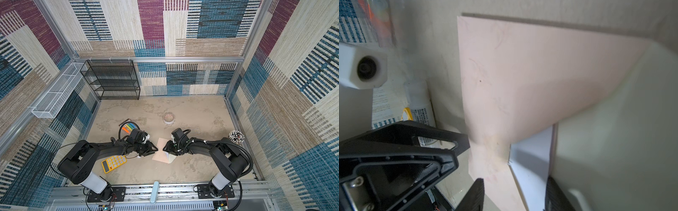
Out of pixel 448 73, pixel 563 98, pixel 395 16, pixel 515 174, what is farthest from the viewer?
pixel 395 16

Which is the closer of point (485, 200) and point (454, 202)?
point (485, 200)

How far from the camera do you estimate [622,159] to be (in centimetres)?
5.9

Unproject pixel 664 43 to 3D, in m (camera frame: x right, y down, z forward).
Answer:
(0.049, -0.018, 0.043)

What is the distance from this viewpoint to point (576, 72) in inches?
2.42

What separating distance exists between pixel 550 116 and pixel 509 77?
3.3 cm

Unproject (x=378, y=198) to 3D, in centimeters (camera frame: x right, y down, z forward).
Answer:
(-9.9, 6.8, 11.3)

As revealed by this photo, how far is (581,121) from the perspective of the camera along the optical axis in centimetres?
6.6

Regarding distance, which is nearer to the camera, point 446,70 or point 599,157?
point 599,157

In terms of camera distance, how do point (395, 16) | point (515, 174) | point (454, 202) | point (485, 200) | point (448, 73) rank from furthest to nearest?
point (454, 202) → point (395, 16) → point (485, 200) → point (448, 73) → point (515, 174)

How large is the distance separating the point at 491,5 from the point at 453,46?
0.053m

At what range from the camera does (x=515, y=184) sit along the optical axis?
0.117m

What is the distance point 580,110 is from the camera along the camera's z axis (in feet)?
0.215

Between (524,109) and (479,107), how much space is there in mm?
48

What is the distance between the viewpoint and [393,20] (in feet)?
0.702

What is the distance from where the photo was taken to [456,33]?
0.114 m

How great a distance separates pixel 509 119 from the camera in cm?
9.9

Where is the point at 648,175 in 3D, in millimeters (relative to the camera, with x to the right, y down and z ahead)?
(57, 27, 55)

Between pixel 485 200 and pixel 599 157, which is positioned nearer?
pixel 599 157

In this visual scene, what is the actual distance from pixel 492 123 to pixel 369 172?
0.321ft

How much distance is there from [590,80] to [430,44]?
15.6 centimetres

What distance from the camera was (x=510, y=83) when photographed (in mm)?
89

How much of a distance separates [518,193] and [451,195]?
222mm
